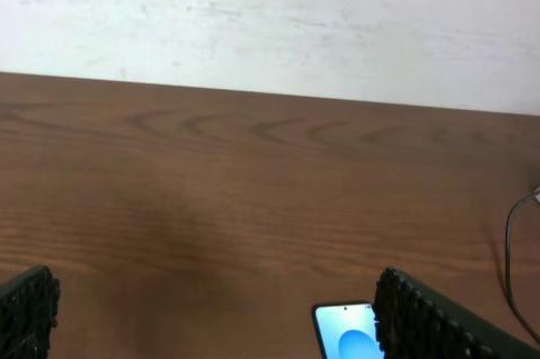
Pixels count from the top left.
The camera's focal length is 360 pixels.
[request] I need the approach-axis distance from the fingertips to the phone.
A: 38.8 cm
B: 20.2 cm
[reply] B
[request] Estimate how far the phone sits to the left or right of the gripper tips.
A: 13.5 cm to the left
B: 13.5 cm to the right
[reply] B
